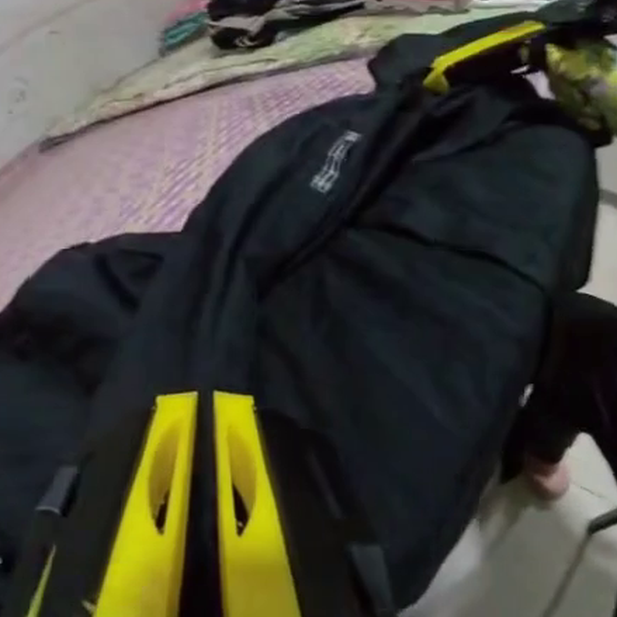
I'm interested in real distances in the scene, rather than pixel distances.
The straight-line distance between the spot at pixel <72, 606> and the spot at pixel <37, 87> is 204 cm.
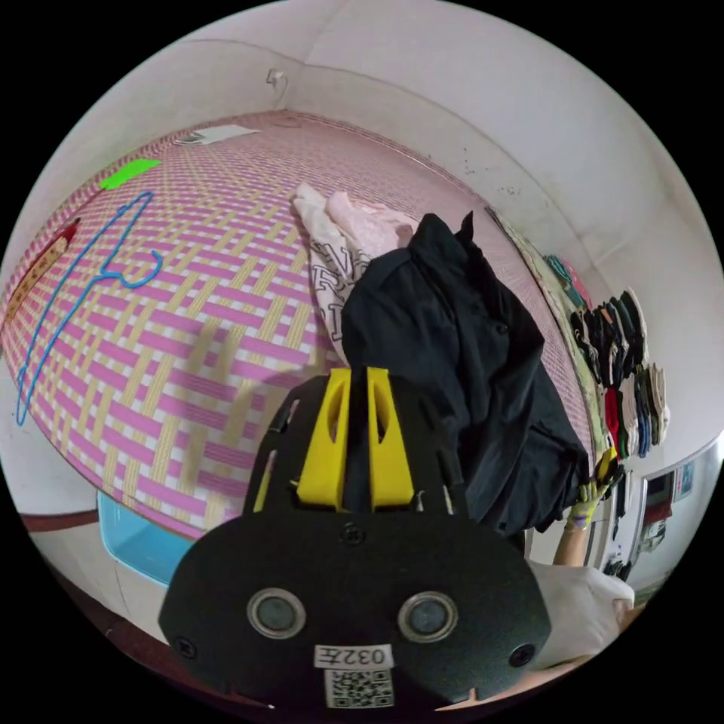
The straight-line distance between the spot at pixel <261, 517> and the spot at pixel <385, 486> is 4 cm.
